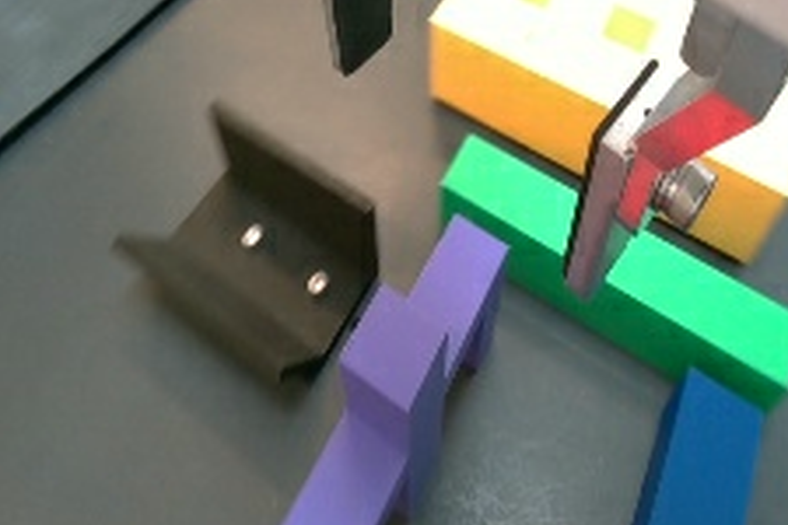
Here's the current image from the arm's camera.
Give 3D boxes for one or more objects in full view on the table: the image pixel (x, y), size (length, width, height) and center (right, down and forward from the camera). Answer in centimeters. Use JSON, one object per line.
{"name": "black metal bracket", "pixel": [281, 253], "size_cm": [11.8, 8.7, 4.7], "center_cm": [-8.1, -0.4, 31.8]}

